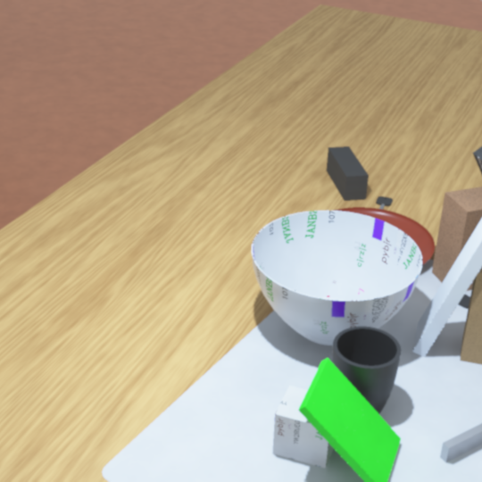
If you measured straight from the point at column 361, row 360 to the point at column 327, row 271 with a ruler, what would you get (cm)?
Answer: 17.9
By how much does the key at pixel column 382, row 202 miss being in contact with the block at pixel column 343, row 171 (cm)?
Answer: 1.6
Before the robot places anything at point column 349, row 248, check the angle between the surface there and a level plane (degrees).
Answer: 63
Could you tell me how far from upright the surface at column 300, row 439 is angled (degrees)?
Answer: 0
